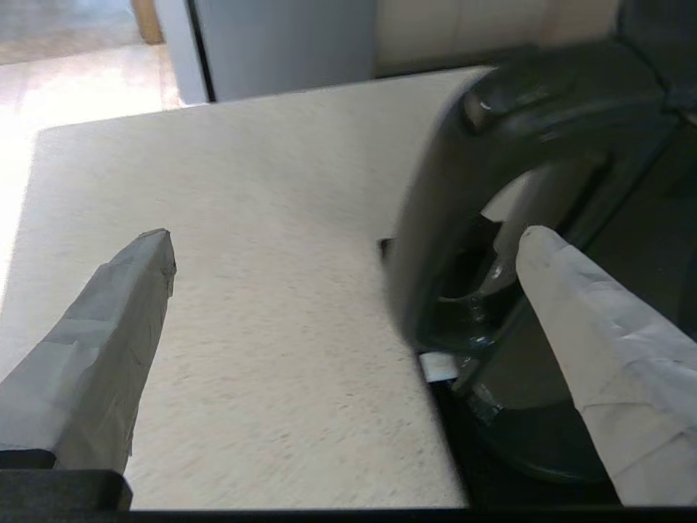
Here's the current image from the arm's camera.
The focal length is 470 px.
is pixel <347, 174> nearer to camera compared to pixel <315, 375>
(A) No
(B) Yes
(A) No
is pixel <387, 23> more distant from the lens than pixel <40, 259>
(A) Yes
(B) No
(A) Yes
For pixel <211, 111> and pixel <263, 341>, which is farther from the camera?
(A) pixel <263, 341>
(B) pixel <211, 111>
(B) pixel <211, 111>
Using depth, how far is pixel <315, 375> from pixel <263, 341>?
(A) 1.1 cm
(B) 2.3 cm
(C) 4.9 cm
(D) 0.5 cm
(C) 4.9 cm
